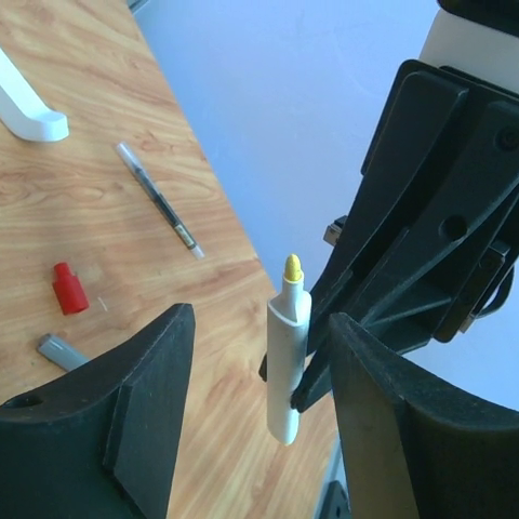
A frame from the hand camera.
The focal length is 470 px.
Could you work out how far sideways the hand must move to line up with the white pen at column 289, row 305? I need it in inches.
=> Right: 0.3 inches
